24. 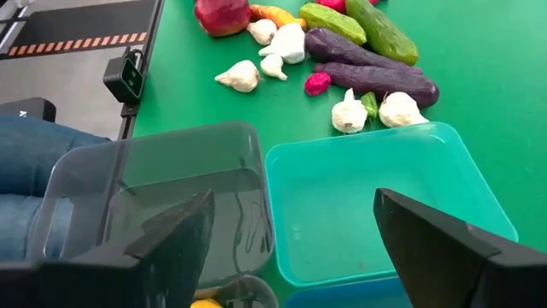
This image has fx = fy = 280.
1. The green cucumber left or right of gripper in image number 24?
Right.
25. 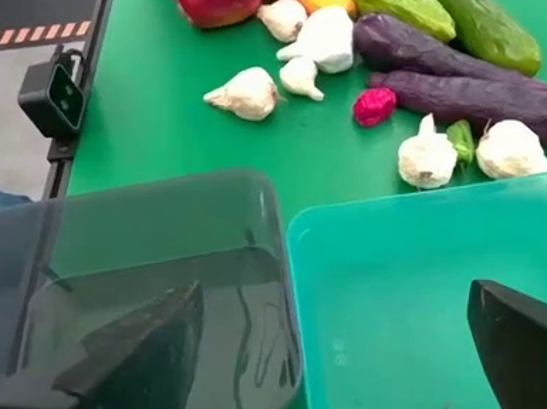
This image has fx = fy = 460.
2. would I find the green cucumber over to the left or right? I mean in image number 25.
Right.
